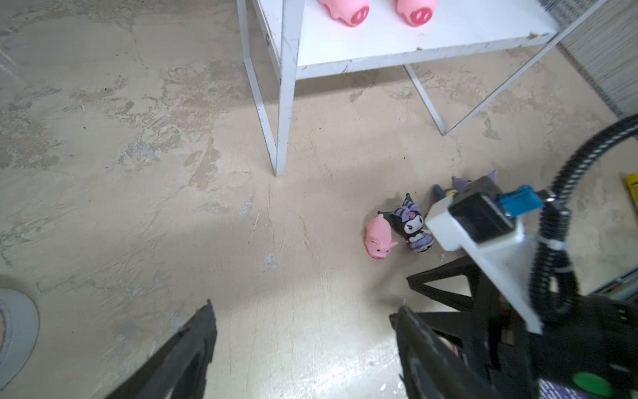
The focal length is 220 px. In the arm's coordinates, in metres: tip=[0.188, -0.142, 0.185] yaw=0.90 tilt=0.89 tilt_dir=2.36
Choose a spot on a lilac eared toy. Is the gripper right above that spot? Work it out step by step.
Lilac eared toy: pixel (406, 219)
Going straight down, the gripper lands at: (283, 307)
Gap right in the image ≈ 0.144 m
Gap up in the image ≈ 0.090 m
Image right, in the arm's axes = (cos(yaw), sin(yaw)) = (cos(0.90), sin(0.90)) = (0.622, 0.783)
Image up, in the arm's axes = (-sin(yaw), cos(yaw)) = (-0.783, 0.622)
Move = gap right * image right + gap up * image up = 0.144 * (0.622, 0.783) + 0.090 * (-0.783, 0.622) = (0.019, 0.169) m
Target = tip + move = (0.188, -0.142) + (0.019, 0.169) = (0.207, 0.027) m
Distance to move = sqrt(0.019^2 + 0.169^2) = 0.170 m
Lined up (within 0.02 m)? 0.170 >= 0.02, so no
